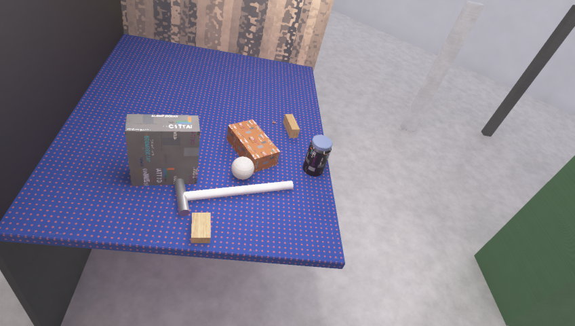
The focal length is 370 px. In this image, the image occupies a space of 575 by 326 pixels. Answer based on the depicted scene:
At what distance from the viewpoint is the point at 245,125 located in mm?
1178

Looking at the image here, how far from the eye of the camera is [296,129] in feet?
4.13

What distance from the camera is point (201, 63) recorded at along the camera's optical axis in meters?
1.51

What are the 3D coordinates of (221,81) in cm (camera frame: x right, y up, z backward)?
(-26.0, 31.9, -144.3)

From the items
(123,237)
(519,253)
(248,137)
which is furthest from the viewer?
(519,253)

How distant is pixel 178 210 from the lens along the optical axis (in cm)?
94.6

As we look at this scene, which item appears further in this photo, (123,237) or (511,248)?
(511,248)

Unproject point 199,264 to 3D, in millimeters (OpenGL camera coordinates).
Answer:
(-373, -427, -1547)

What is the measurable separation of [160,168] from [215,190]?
15.5cm

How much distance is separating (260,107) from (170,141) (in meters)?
0.52

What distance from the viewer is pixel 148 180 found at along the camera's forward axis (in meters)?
0.99

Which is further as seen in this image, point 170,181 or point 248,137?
point 248,137

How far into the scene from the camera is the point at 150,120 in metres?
0.90

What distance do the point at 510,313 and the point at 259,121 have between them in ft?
4.58

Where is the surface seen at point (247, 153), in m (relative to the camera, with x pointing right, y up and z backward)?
(-0.122, 0.028, -1.108)

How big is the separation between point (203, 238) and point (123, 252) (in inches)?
31.58

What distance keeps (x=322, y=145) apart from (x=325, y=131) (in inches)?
53.10

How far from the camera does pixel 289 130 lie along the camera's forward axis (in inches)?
50.34

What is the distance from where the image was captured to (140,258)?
4.958 ft

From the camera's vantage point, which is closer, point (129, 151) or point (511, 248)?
point (129, 151)

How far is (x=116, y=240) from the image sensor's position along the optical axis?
86.6 cm

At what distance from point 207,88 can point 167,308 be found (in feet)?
2.77

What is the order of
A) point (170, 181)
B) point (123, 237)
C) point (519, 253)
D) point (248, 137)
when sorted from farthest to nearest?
point (519, 253)
point (248, 137)
point (170, 181)
point (123, 237)
